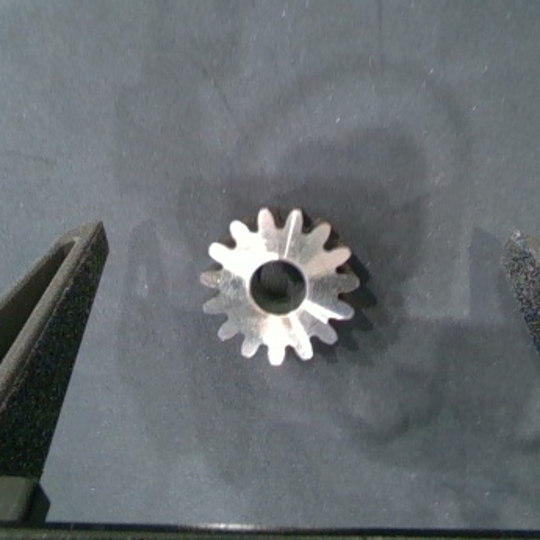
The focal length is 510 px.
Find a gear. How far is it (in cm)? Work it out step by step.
Position in the image: (282, 280)
Opposite edges: (262, 344), (301, 211)
Size in pixels = sqrt((301 - 262)^2 + (344 - 211)^2) = 139 px
Actual size: about 3.9 cm
Depth = focal length * actual size / size in pixels = 510 * 3.9 / 139 = 14.3 cm
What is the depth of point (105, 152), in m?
0.16
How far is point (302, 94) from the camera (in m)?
0.15
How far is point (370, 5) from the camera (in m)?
0.15
